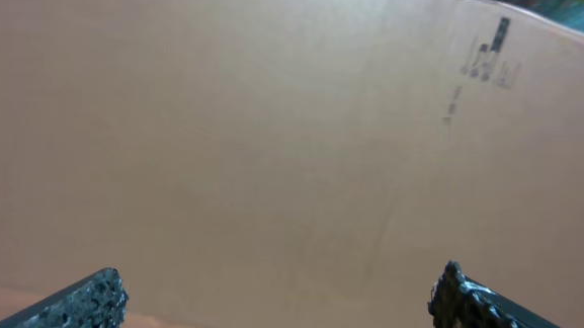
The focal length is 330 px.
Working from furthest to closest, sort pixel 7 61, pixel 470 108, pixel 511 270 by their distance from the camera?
pixel 511 270
pixel 470 108
pixel 7 61

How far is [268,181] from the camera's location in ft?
2.024

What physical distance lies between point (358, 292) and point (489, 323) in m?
0.641

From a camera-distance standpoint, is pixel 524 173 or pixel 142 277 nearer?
pixel 142 277

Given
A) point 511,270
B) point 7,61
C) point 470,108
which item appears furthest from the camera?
point 511,270

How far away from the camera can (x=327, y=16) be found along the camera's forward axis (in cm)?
58.8

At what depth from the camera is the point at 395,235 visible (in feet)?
2.181

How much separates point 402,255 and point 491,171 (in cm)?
24.7

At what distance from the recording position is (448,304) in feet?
0.300

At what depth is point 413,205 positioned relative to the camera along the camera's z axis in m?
0.660

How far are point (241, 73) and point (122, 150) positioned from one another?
250 millimetres

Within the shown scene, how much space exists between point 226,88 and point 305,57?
0.152 metres

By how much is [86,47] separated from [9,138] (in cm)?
20.4

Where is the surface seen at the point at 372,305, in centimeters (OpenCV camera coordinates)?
(16.7, 29.1, 67.4)

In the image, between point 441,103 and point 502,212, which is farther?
point 502,212

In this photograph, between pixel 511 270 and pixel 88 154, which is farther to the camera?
pixel 511 270

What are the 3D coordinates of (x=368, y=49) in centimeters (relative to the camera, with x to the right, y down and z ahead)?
(14.0, -21.0, 60.7)

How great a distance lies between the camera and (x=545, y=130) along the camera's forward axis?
671mm

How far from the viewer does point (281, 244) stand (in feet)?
2.084

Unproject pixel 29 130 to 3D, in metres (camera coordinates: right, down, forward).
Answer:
(-0.448, -0.058, 0.549)

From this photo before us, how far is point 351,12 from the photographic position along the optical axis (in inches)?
23.34

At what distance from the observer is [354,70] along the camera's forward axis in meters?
0.608

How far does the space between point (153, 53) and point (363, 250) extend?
1.761ft
